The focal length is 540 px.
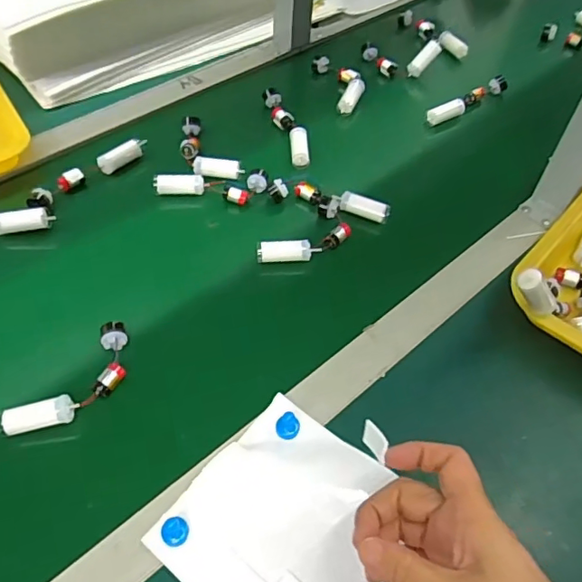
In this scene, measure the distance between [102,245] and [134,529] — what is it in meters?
0.30

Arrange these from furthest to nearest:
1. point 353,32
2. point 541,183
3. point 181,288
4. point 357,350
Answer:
point 353,32, point 541,183, point 181,288, point 357,350

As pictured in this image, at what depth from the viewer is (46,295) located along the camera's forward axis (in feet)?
1.73

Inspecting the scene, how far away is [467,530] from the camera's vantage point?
284mm

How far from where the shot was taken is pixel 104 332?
1.539ft

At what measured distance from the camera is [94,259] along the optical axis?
555 millimetres

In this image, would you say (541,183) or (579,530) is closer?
(579,530)

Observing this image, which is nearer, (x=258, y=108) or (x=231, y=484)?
(x=231, y=484)

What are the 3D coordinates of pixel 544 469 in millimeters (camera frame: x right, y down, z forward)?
(198, 139, 425)

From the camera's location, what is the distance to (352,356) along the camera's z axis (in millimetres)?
474

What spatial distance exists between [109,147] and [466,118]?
45.6cm

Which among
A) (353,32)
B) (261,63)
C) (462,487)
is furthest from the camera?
(353,32)

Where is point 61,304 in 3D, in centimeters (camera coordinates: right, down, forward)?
(-22.1, 1.3, 52.4)

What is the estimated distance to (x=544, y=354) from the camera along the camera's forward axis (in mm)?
476

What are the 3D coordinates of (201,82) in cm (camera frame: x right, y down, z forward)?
(-12.0, -27.8, 72.6)

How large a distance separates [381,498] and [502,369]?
19.5 cm

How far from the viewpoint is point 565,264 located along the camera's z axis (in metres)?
0.54

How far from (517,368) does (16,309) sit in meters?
0.46

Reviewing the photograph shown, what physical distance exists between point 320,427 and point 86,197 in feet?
1.20

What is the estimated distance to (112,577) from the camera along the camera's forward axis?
0.36 m

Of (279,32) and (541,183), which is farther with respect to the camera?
(279,32)

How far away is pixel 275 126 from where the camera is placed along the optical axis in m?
0.67

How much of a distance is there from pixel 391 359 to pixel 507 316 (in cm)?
11.3
